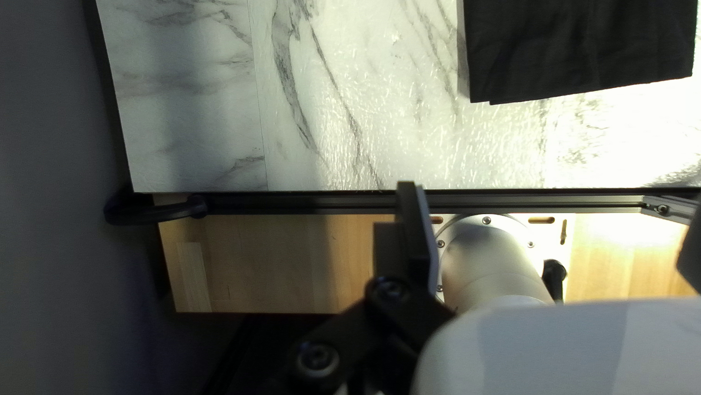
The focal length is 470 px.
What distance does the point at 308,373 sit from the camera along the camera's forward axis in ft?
0.291

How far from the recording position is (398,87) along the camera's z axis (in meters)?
0.473

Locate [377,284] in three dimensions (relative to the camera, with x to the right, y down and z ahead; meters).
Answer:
(0.006, 0.019, 0.104)

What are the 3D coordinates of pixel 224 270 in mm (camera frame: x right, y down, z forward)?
(-154, 89, 576)

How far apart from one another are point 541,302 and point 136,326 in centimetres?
47.0

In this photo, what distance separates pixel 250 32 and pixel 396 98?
6.27 inches

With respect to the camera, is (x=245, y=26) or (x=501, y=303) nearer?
(x=501, y=303)

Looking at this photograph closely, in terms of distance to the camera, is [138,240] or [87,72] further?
[138,240]

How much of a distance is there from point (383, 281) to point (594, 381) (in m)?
0.049

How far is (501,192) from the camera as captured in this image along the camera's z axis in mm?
500

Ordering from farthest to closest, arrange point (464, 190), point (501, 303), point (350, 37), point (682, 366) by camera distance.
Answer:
point (464, 190) > point (350, 37) > point (501, 303) > point (682, 366)

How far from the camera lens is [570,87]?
0.439 m

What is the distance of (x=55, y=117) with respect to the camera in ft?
1.476

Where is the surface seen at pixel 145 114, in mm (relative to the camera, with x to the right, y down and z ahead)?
(-221, -90, 511)

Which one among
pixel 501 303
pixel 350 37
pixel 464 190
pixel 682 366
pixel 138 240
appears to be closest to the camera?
pixel 682 366

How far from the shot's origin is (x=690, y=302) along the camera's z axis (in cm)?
7.7

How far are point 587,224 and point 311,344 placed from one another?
0.488m

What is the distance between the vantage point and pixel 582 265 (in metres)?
0.521

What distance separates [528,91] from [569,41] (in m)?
0.055

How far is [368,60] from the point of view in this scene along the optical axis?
0.468 meters

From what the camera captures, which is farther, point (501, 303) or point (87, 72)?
point (87, 72)

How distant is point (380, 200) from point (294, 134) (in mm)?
116

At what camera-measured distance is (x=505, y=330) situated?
0.238 feet
